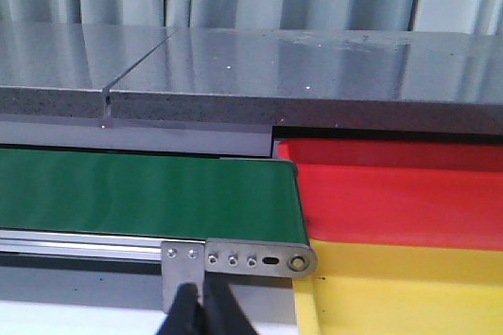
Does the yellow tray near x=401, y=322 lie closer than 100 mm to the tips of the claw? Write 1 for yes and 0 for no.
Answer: 0
